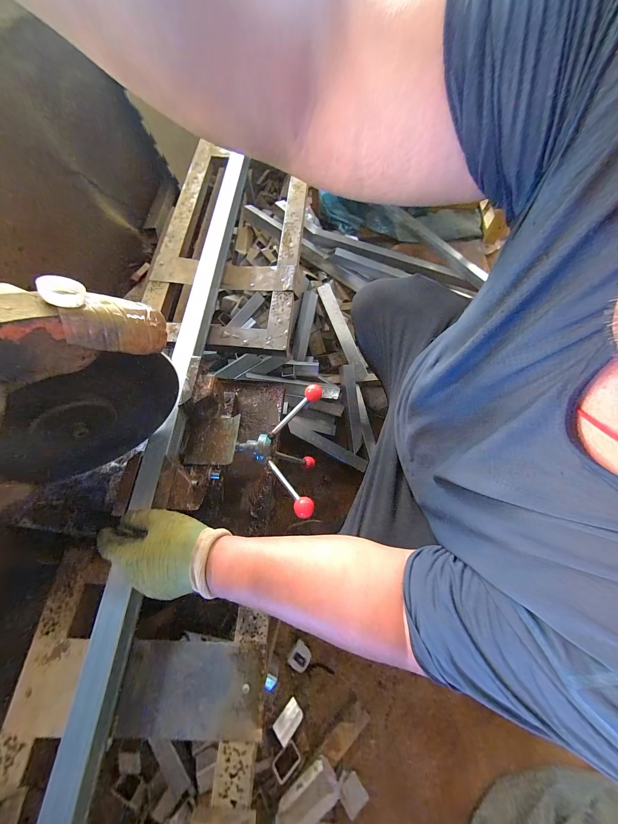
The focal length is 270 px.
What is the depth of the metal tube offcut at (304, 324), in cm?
97.3
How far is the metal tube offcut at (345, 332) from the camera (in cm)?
96.6
